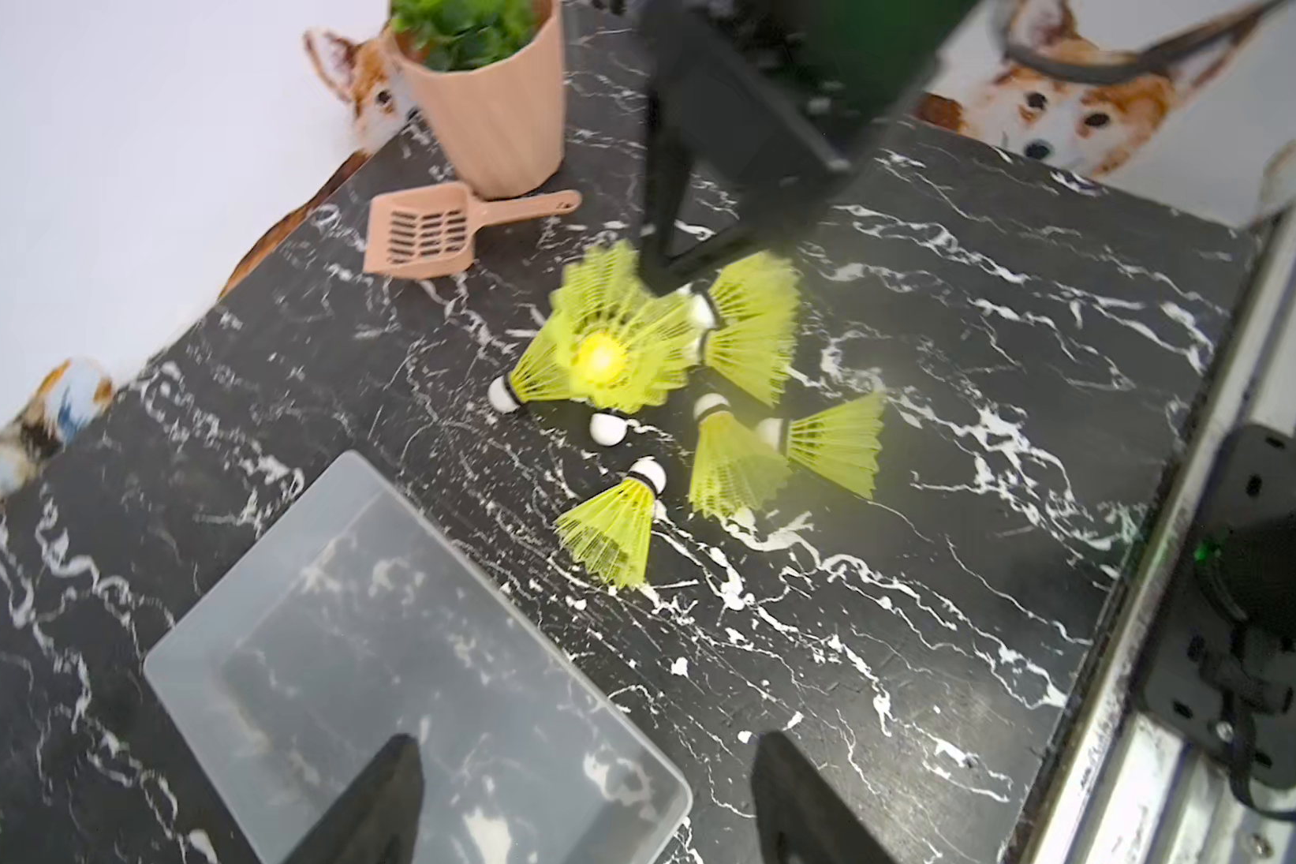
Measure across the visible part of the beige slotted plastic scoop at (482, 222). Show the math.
Actual span ~ 19.2 cm
Edges: (367, 241), (576, 208)
Apparent span = sqrt((576 - 367)**2 + (241 - 208)**2) = 212 px
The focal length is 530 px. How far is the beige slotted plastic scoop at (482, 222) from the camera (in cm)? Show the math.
Depth = focal length * actual span / apparent span = 530 * 19.2 / 212 = 48.0 cm
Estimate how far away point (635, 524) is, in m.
0.34
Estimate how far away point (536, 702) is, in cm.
33.3
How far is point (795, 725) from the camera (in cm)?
31.3
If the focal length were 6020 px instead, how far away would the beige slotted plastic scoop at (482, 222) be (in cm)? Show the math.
Depth = focal length * actual span / apparent span = 6020 * 19.2 / 212 = 545.2 cm
